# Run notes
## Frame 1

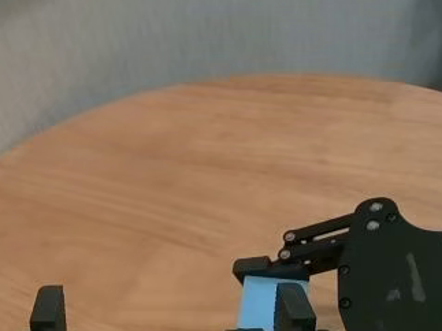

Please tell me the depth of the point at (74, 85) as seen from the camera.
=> approximately 56.7 centimeters
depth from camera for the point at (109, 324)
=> approximately 34.2 centimeters
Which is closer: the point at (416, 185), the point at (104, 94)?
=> the point at (416, 185)
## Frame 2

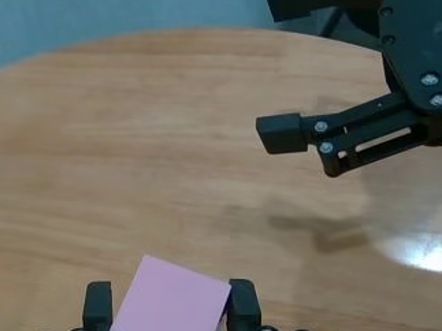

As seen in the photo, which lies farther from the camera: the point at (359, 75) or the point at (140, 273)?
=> the point at (359, 75)
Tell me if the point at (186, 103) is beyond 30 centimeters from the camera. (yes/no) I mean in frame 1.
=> yes
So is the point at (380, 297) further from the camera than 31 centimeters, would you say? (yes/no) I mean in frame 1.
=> no
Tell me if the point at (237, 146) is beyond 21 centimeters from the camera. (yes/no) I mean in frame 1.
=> yes
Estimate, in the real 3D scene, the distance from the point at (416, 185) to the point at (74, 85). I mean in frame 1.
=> approximately 35.3 centimeters
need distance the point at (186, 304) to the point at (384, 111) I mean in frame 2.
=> approximately 10.7 centimeters
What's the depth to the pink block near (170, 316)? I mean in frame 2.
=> approximately 16.3 centimeters
